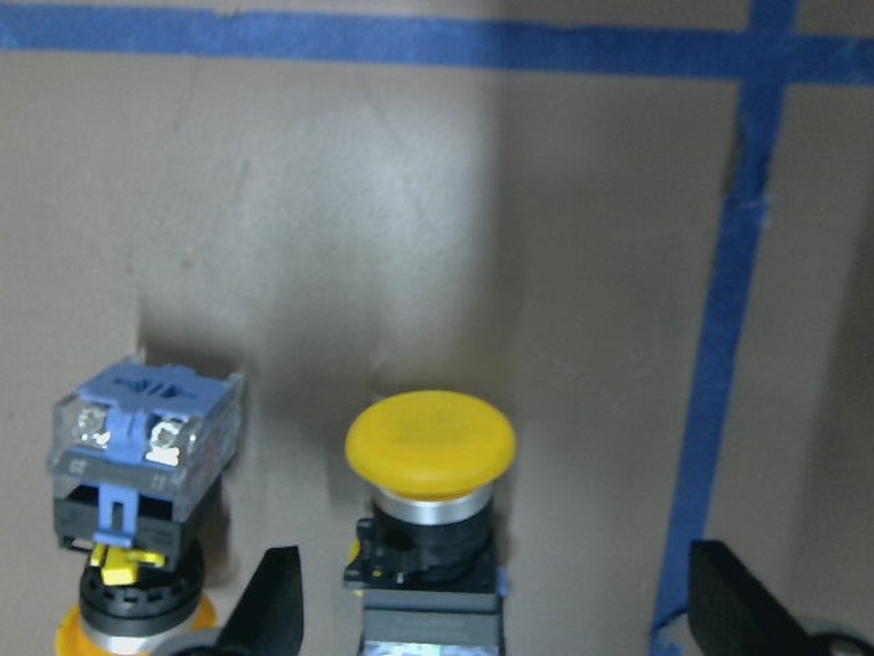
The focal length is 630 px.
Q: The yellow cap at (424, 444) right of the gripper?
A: No.
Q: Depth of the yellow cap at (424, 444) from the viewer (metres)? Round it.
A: 0.14m.
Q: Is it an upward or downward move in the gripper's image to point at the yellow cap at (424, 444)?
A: Up.
